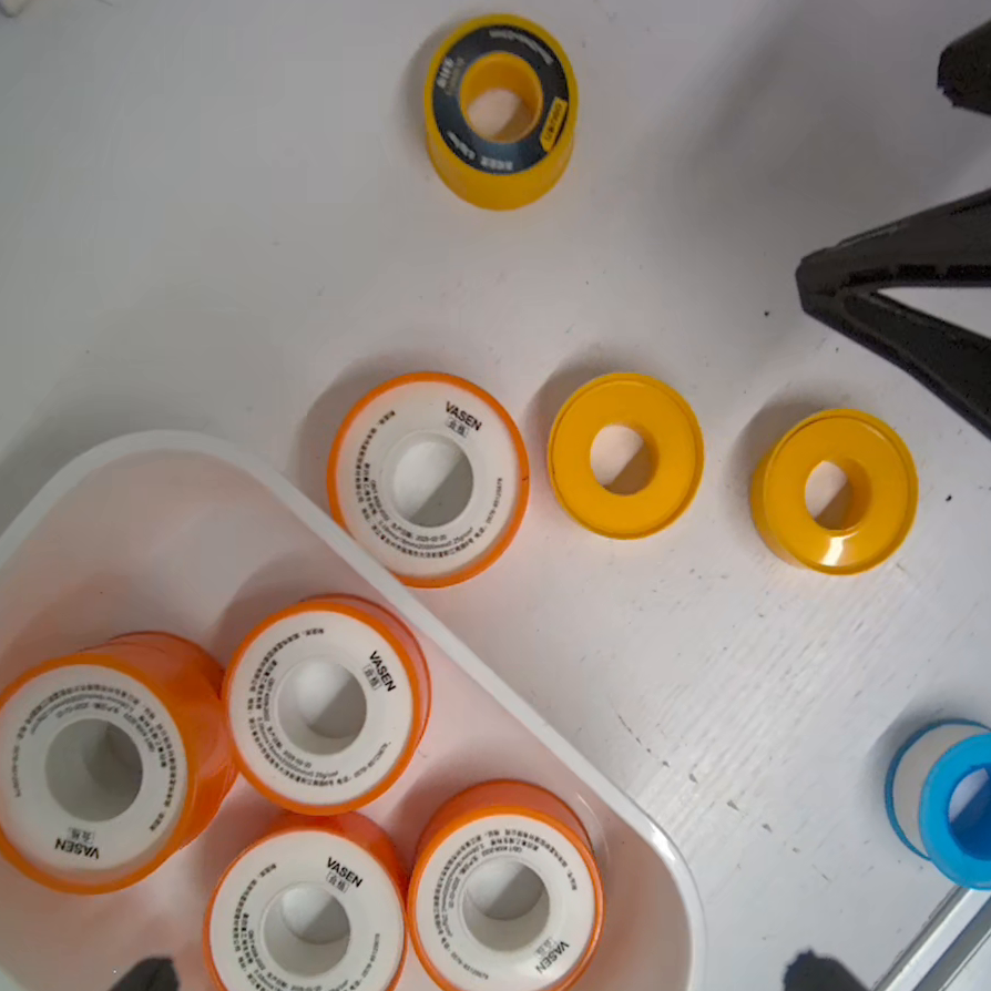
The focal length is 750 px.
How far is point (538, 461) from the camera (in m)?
0.284
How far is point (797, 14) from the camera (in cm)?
27.8
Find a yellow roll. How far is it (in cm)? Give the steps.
Pixel: (501, 171)
Edge pixels: (425, 111), (576, 111)
Size in the image = 576 - 425 = 151 px
Actual size ≈ 5.3 cm
Distance = focal length * actual size / size in the image = 750 * 5.3 / 151 = 26.3 cm
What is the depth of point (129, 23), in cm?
27.3
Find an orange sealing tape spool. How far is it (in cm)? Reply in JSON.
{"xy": [102, 753], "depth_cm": 24.8}
